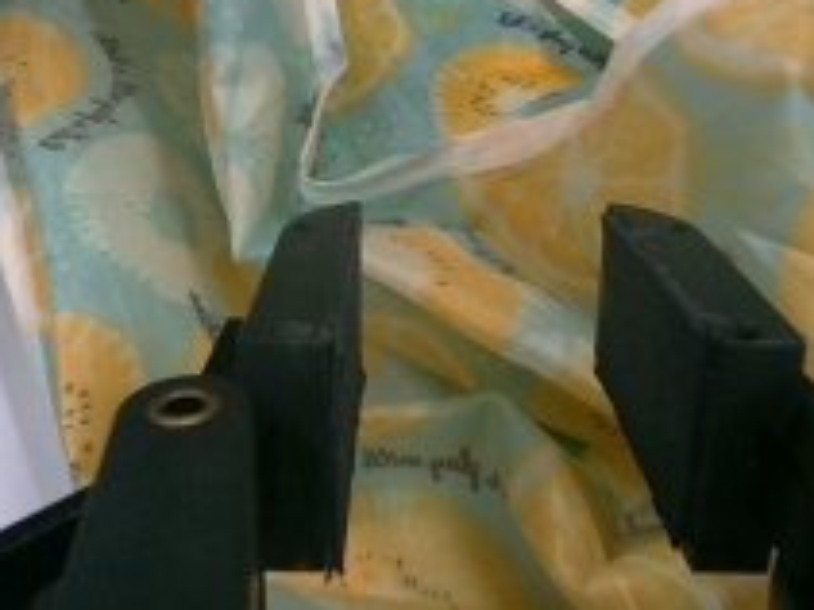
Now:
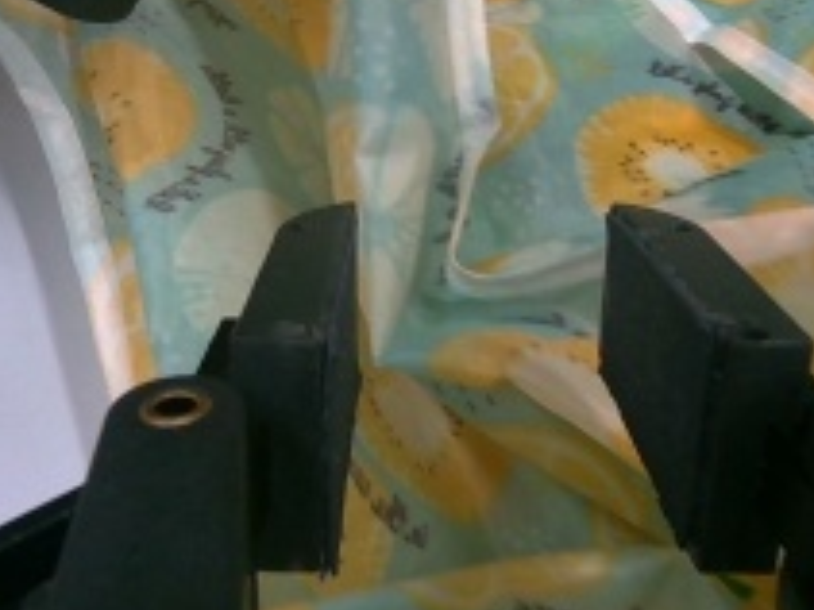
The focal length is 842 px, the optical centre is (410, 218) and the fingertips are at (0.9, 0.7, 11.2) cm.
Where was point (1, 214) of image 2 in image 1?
out of view
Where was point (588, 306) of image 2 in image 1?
[425, 209]
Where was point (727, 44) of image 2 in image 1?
out of view
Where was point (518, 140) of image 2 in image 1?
[379, 85]
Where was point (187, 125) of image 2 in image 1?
[77, 80]
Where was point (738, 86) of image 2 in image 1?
[577, 31]
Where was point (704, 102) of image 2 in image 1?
[548, 47]
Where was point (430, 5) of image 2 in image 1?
out of view
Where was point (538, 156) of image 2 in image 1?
[396, 97]
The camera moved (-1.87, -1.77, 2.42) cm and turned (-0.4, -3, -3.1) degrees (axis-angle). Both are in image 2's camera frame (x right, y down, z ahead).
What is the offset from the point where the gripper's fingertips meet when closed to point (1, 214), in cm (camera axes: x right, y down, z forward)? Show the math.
Match in image 1: out of view, so can't triangulate
Depth ≈ 20.2 cm
Right of the camera = (x - centre x) · depth / focal length = (1 - 410) · 20.2 / 842 = -9.8 cm
Down from the camera = (y - centre y) · depth / focal length = (214 - 218) · 20.2 / 842 = -0.1 cm
Offset = (right, down, depth) - fingertips = (-9.8, -0.1, 20.2) - (0.9, 0.7, 11.2) = (-10.7, -0.8, 9.0) cm
Would the fingertips close on that exact spot? no
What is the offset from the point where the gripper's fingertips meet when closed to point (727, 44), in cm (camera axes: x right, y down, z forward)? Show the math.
Match in image 1: out of view, so can't triangulate
Depth ≈ 19.9 cm
Right of the camera = (x - centre x) · depth / focal length = (727 - 410) · 19.9 / 842 = 7.5 cm
Down from the camera = (y - centre y) · depth / focal length = (44 - 218) · 19.9 / 842 = -4.1 cm
Offset = (right, down, depth) - fingertips = (7.5, -4.1, 19.9) - (0.9, 0.7, 11.2) = (6.6, -4.8, 8.7) cm
Would the fingertips close on that exact spot? no
